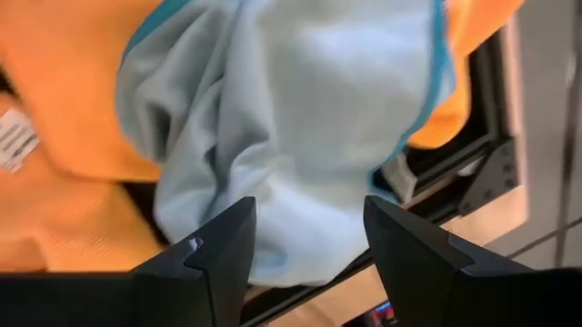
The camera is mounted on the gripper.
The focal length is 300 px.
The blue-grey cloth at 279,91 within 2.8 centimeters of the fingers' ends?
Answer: No.
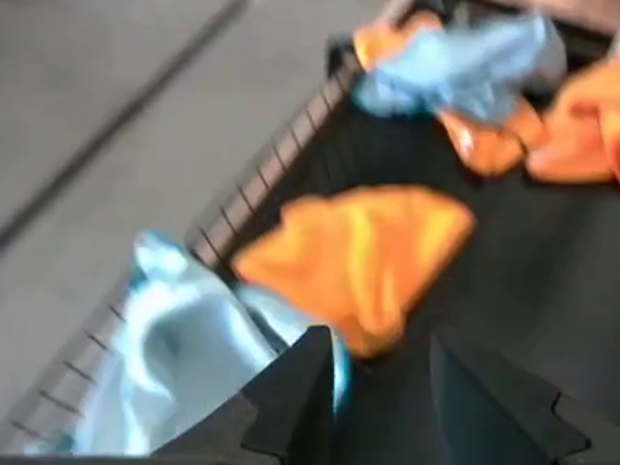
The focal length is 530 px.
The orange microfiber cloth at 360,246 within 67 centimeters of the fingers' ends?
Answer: Yes.
